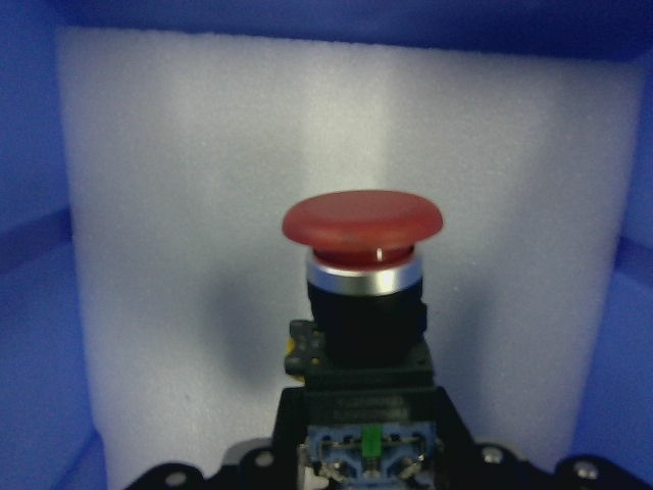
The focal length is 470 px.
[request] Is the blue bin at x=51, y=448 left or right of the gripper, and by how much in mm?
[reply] left: 97
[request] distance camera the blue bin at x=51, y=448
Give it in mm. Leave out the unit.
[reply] 146
